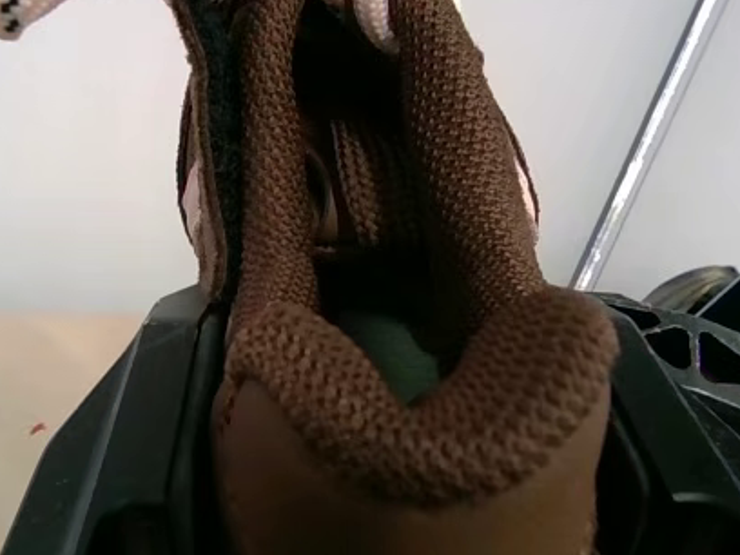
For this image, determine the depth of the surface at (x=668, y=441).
Maybe 2.7 inches.
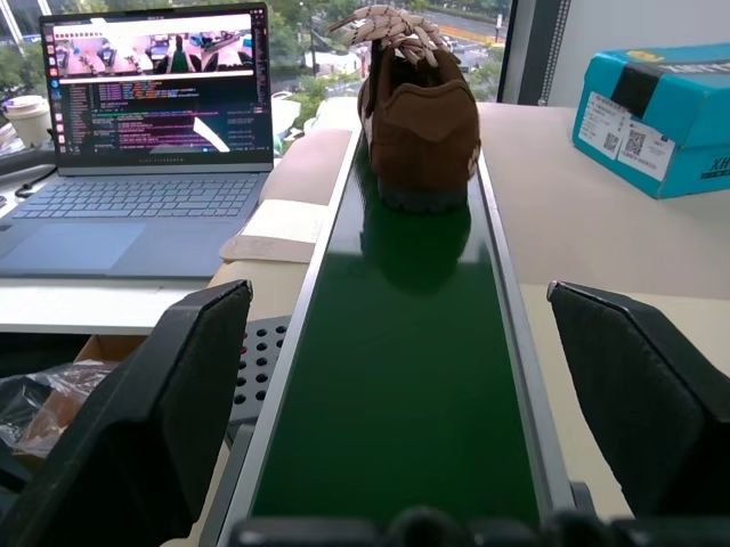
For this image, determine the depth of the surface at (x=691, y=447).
Maybe 2.4 inches.
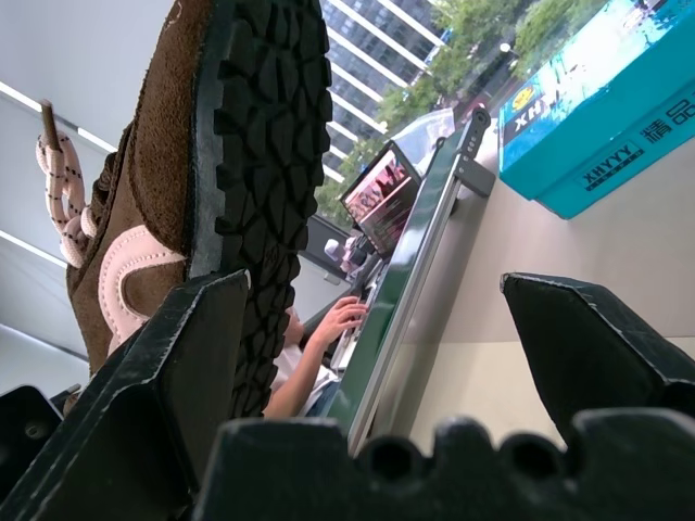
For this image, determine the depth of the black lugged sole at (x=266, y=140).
Maybe 4.5 inches.
